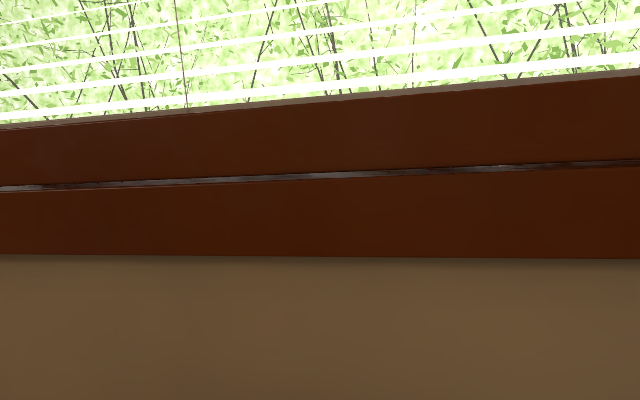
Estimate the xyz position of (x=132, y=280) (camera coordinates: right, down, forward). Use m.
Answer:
(-0.161, 0.069, 0.290)

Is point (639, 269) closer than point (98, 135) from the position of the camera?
Yes

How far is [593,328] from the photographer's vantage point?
225 mm

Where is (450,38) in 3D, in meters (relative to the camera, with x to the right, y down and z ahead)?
(3.179, -3.934, 8.213)

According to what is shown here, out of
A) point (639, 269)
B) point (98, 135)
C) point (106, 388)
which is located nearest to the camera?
point (639, 269)

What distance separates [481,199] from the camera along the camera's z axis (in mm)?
207

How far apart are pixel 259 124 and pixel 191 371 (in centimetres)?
22.3

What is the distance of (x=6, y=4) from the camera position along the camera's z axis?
33.975 ft

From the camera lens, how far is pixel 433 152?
0.213 meters

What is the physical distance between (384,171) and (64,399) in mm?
378

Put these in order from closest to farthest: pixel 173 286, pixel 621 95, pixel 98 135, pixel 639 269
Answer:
pixel 621 95
pixel 639 269
pixel 98 135
pixel 173 286

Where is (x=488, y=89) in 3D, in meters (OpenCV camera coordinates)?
(0.100, -0.066, 0.201)

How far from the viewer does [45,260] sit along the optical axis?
0.998 ft

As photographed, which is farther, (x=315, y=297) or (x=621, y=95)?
(x=315, y=297)

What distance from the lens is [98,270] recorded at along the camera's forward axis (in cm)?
29.5

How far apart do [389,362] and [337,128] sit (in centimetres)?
18.0

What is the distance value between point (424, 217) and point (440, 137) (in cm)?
5.1

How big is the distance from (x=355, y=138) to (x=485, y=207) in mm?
91

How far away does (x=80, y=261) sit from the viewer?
0.297m

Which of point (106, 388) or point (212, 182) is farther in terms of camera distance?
point (106, 388)

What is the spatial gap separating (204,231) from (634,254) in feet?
0.895

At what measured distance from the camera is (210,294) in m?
0.277

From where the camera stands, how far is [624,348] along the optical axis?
0.224 metres
